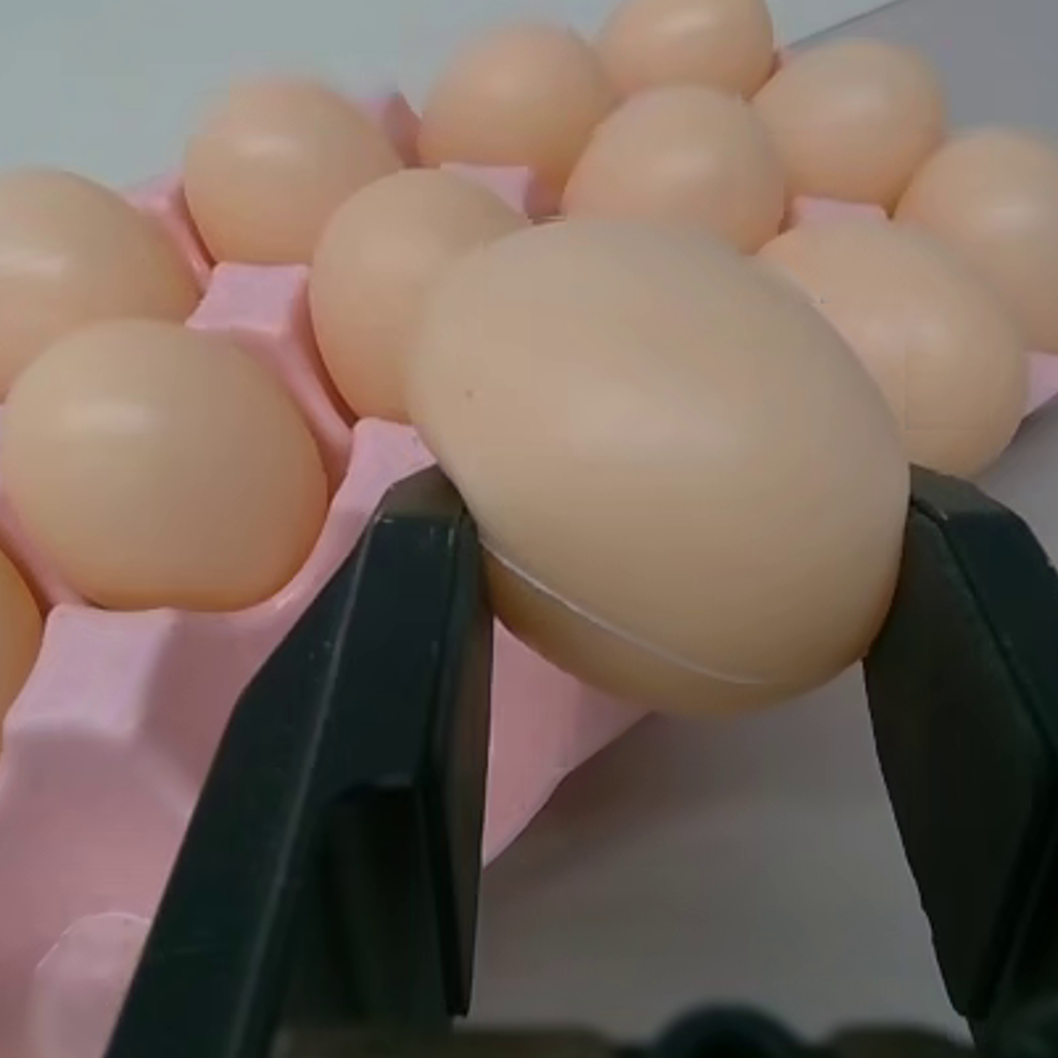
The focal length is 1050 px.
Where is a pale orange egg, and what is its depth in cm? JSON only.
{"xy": [650, 426], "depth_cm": 8.1}
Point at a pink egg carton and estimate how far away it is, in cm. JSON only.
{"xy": [38, 879], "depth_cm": 12.5}
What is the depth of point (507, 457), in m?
0.08
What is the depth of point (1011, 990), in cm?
7.1
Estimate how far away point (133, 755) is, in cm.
12.1
